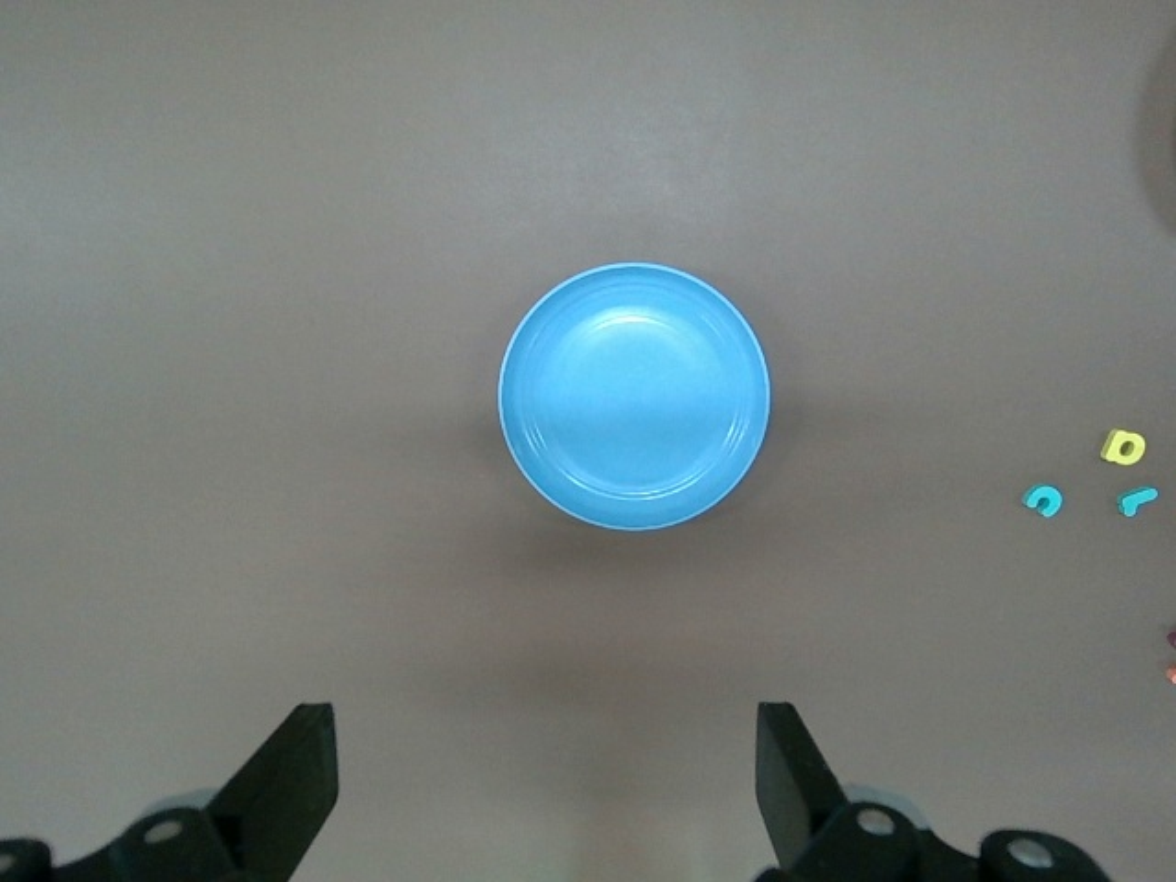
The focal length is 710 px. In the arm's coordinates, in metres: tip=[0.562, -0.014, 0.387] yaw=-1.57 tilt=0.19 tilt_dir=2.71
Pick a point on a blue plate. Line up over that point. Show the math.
Blue plate: pixel (634, 372)
Where the gripper would land: (620, 397)
Offset right in the picture: about 0.011 m
Offset up in the picture: about 0.019 m
Picture right, in the arm's axes = (cos(yaw), sin(yaw)) = (cos(-1.57), sin(-1.57)) = (0.001, -1.000)
Picture up, in the arm's axes = (-sin(yaw), cos(yaw)) = (1.000, 0.001)
Move = offset right * picture right + offset up * picture up = 0.011 * (0.001, -1.000) + 0.019 * (1.000, 0.001) = (0.019, -0.011) m
Goal = tip + move = (0.562, -0.014) + (0.019, -0.011) = (0.581, -0.025) m
Distance to move = sqrt(0.019^2 + (-0.011)^2) = 0.022 m
Lined up before the move (within 0.02 m)? 0.022 >= 0.02, so no
